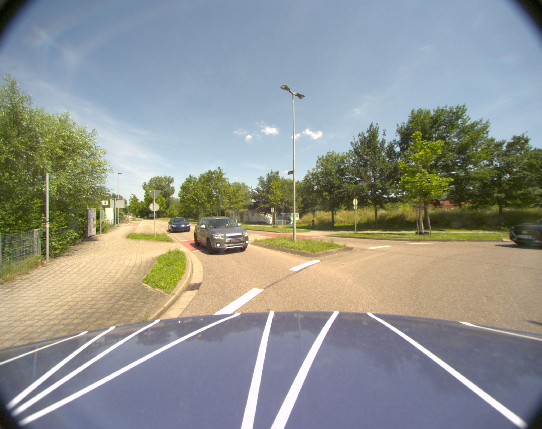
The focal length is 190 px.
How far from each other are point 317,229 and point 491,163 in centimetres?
1916

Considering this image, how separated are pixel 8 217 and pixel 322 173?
25.1m

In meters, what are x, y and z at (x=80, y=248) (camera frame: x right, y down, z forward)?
(-9.78, 1.61, 9.71)

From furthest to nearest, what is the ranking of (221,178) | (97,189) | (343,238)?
(221,178), (343,238), (97,189)

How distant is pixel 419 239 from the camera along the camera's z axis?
38.8 feet

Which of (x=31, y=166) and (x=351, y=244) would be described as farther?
(x=351, y=244)

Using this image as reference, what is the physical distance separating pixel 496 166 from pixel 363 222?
14.0 meters

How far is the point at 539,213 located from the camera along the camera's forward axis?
67.7ft

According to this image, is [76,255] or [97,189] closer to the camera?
[76,255]

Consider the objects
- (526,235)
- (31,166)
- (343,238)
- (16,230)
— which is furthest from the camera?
(343,238)

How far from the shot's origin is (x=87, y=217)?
13.1m

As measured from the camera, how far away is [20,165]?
252 inches

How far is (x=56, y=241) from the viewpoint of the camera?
297 inches

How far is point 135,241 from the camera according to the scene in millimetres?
12820

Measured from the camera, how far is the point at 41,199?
793 centimetres

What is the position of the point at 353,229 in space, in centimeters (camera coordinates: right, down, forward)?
(1043, 160, 2434)

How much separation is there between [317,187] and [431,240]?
14759 mm

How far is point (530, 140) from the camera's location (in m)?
18.3

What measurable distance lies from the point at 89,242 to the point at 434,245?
20700 millimetres

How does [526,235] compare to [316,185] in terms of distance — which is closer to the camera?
[526,235]

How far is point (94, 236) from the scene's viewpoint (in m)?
15.0

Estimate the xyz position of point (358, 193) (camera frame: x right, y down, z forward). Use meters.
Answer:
(9.60, -2.62, 21.16)

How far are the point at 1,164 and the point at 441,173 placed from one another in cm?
2976
